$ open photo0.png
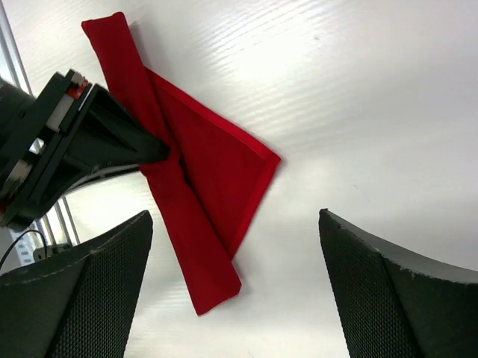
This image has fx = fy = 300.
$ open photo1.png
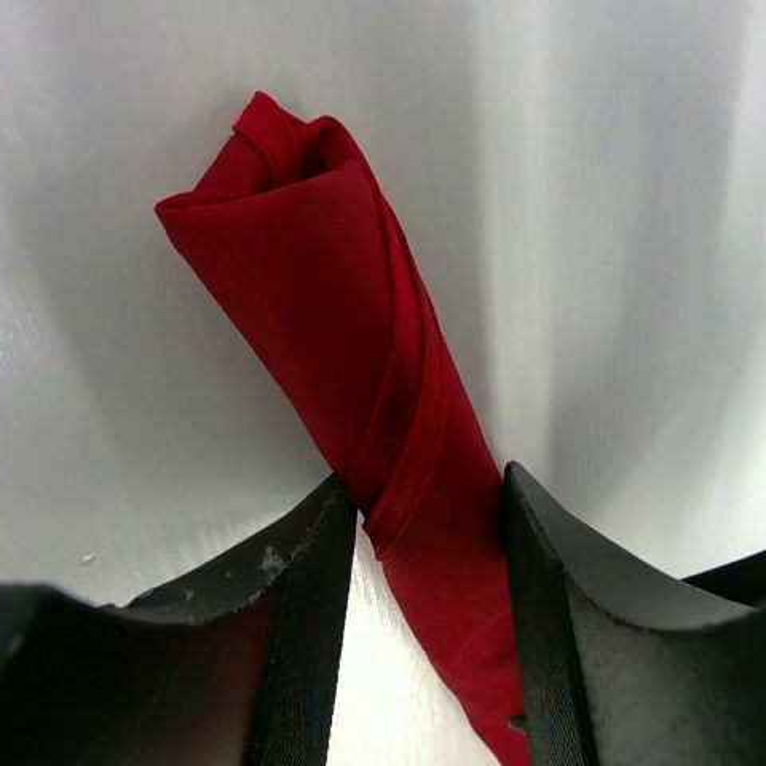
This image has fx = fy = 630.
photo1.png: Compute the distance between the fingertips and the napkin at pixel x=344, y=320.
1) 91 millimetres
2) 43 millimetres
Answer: 2
